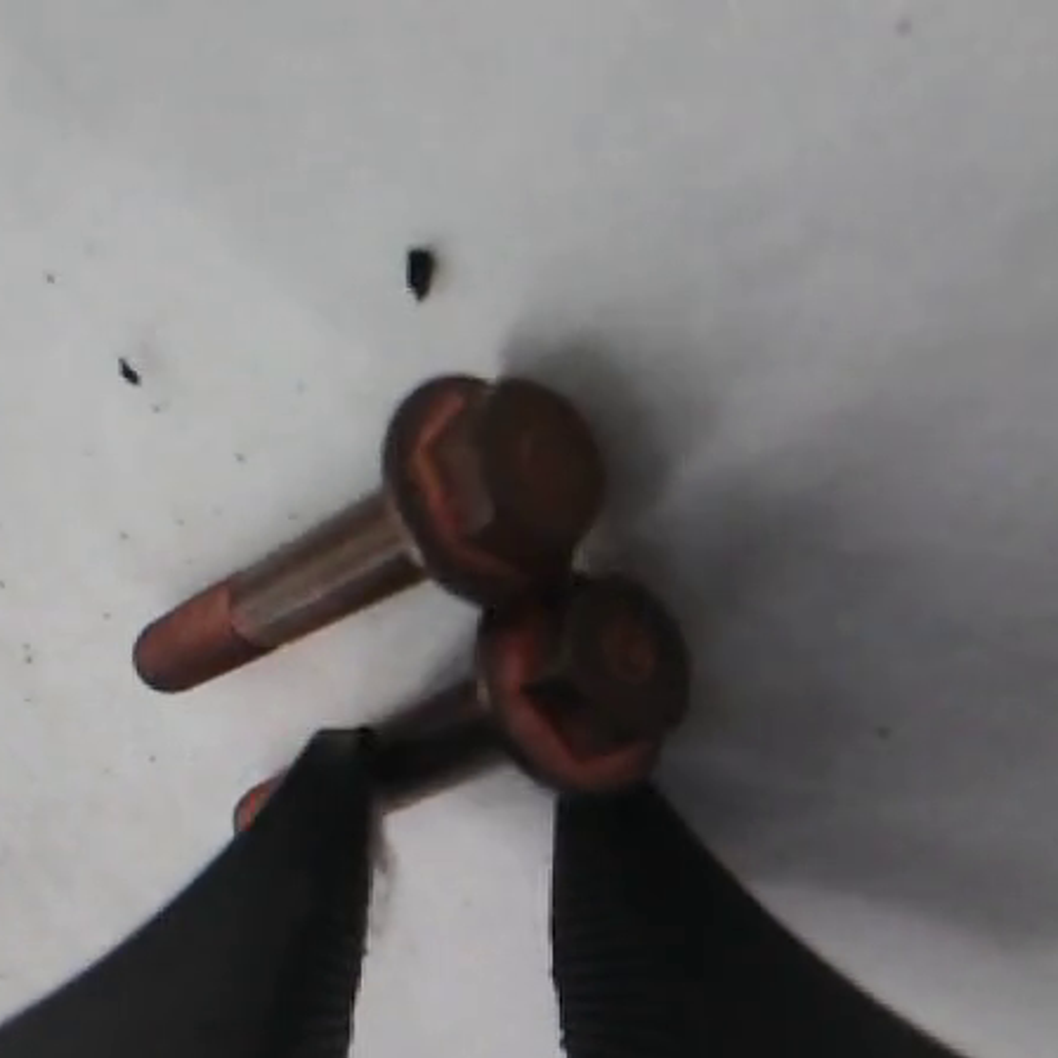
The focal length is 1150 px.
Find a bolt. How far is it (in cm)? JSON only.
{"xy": [577, 690], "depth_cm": 9.2}
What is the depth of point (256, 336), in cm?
11.4
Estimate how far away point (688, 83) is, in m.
0.083
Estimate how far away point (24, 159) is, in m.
0.121
